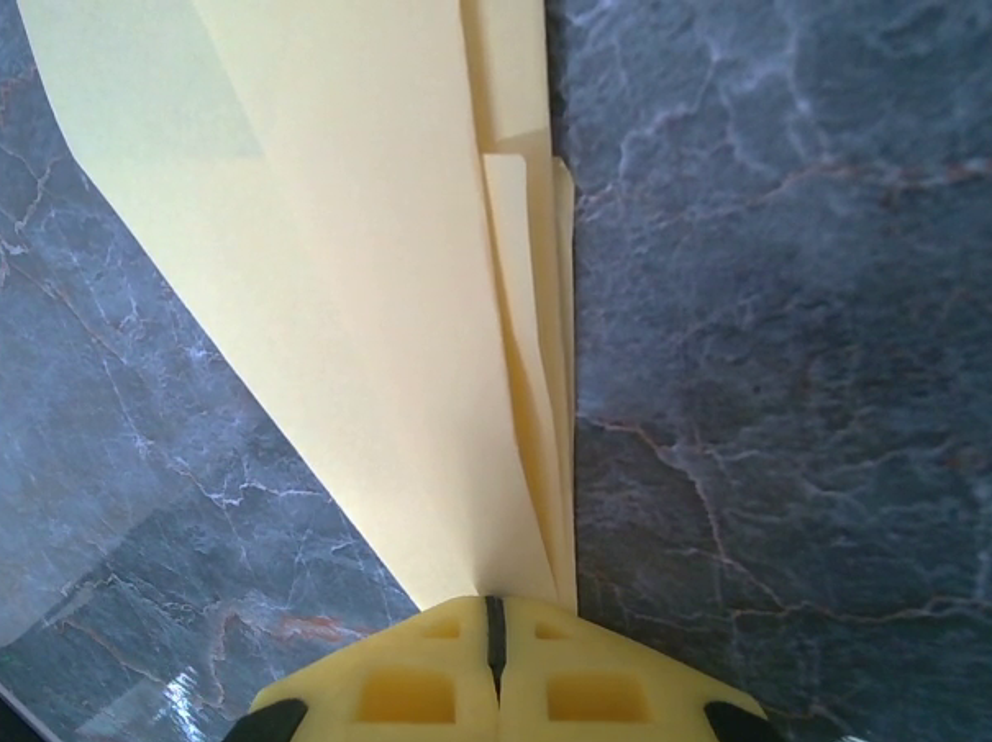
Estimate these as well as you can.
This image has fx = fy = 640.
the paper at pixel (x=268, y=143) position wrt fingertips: 32 millimeters left, 65 millimeters up, 21 millimeters forward
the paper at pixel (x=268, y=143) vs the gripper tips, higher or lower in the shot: higher
